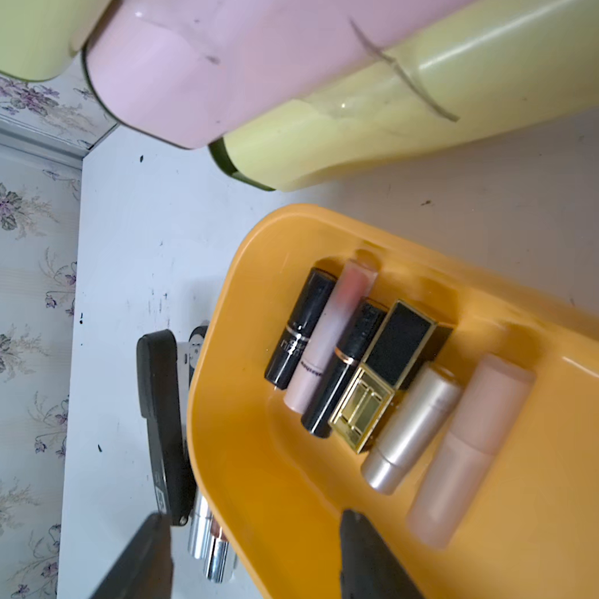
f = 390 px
from the fingertips, is the storage box located at (x=588, y=510) under 30 centimetres away
Yes.
Lateral shift needed to align the end effector with the peach lipstick located at (x=468, y=449), in centimeters? A rough figure will do. Say it as you would aloud.
Right by nine centimetres.
How far are the fingers' ends from the stapler located at (x=161, y=403), in centimeters? A rough figure will do. Say it as you would aloud.
Twenty-two centimetres.
Project the fingertip-to-peach lipstick located at (x=468, y=449) vector onto the approach axis: how long is it, in centimeters? A rough figure will do. Say it as you would aloud.
Six centimetres.
